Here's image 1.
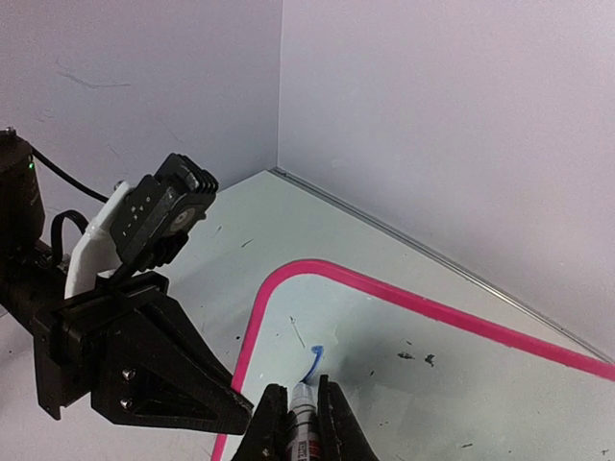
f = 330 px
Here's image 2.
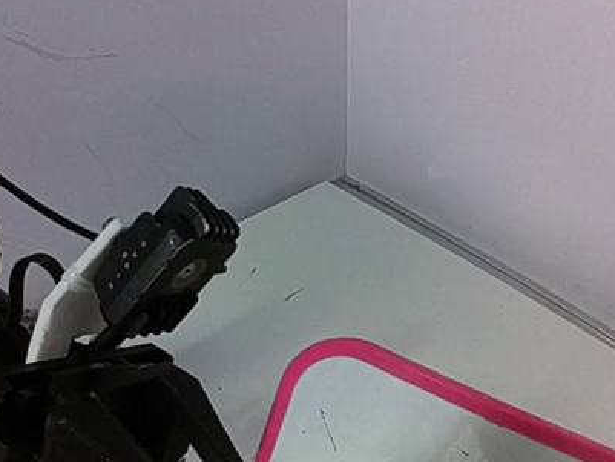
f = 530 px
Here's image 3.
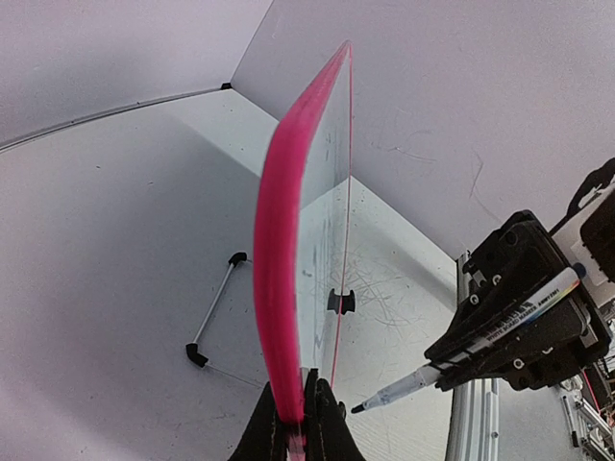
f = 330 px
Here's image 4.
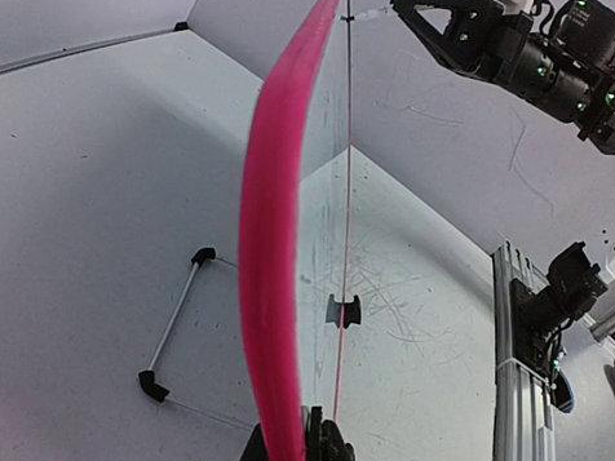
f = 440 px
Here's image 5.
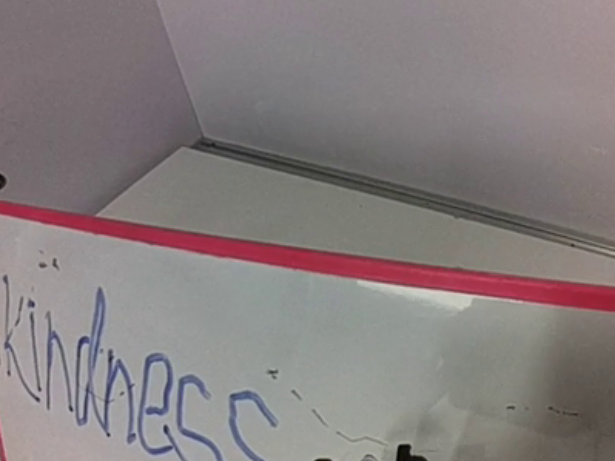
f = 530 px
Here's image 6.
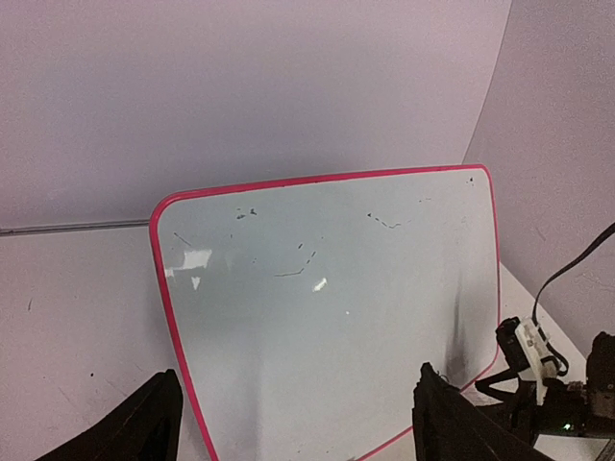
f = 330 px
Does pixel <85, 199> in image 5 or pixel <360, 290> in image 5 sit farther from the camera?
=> pixel <85, 199> in image 5
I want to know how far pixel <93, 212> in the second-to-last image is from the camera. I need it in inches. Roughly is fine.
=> roughly 30 in
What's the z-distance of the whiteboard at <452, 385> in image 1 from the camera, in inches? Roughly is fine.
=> roughly 5 in
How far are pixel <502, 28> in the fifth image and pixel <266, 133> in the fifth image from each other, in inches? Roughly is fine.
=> roughly 17 in
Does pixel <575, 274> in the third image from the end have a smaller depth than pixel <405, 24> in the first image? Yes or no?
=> no
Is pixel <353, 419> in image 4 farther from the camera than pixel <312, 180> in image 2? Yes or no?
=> no
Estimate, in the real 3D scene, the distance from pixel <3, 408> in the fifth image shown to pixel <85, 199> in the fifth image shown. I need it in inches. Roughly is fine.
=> roughly 22 in
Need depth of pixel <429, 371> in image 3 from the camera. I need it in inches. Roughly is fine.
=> roughly 5 in
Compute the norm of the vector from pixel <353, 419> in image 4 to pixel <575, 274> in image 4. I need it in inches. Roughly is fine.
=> roughly 16 in
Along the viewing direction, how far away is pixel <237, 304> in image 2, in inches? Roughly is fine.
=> roughly 22 in
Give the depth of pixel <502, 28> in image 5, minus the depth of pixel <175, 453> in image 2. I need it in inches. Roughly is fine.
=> 9 in
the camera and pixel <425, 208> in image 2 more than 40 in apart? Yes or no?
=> no
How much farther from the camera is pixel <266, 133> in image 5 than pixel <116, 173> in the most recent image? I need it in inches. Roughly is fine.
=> 9 in
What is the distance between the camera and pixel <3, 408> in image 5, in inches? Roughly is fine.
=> roughly 10 in
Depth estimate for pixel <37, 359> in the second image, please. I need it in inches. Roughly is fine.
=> roughly 7 in
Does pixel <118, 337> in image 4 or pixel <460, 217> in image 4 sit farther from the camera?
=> pixel <460, 217> in image 4
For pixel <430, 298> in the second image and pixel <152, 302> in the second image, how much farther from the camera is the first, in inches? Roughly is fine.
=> roughly 15 in
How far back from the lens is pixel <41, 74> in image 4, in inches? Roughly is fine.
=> roughly 17 in
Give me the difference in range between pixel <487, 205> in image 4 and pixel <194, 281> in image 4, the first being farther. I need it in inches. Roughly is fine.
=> roughly 15 in
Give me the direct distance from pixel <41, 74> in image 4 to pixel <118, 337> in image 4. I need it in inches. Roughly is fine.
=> roughly 14 in
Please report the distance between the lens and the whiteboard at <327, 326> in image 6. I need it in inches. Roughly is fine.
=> roughly 10 in
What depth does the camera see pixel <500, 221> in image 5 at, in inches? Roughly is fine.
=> roughly 22 in
